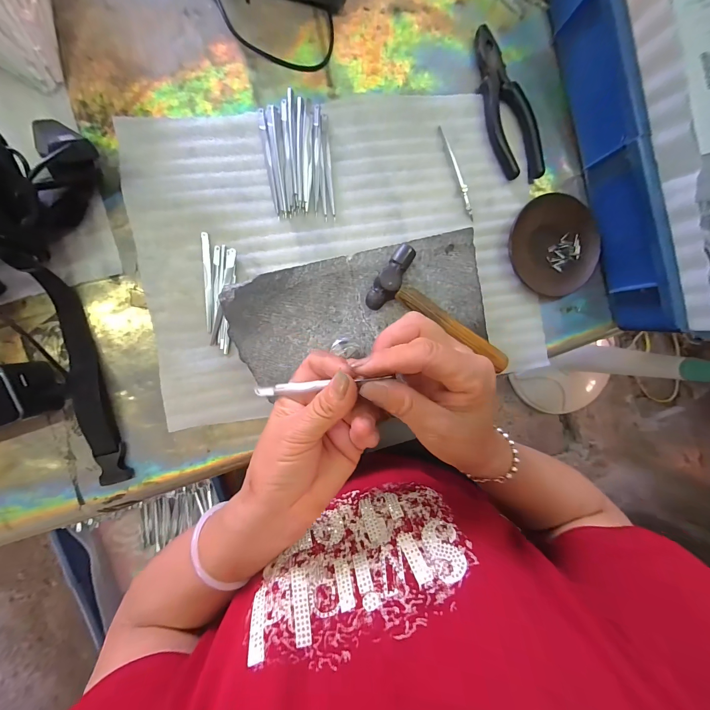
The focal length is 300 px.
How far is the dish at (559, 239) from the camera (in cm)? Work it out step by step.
Edges: (554, 192), (554, 299)
Actual size across the line of sight ≈ 12.7 cm
Size in the image = 299 - 192 = 107 px
Depth = focal length × actual size / size in the image = 300 × 12.7 / 107 = 35.6 cm
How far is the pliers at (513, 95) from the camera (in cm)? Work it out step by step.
Edges: (482, 24), (517, 177)
Actual size across the line of sight ≈ 17.6 cm
Size in the image = √((517 - 482)² + (177 - 24)²) = 157 px
Depth = focal length × actual size / size in the image = 300 × 17.6 / 157 = 33.6 cm
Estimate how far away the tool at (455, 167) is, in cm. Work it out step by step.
Edges: (440, 125), (472, 221)
Actual size across the line of sight ≈ 11.4 cm
Size in the image = √((472 - 440)² + (221 - 125)²) = 101 px
Depth = focal length × actual size / size in the image = 300 × 11.4 / 101 = 33.9 cm
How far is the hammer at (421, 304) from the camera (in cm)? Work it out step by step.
Edges: (367, 291), (508, 363)
Actual size across the line of sight ≈ 15.1 cm
Size in the image = √((508 - 367)² + (363 - 291)²) = 158 px
Depth = focal length × actual size / size in the image = 300 × 15.1 / 158 = 28.7 cm
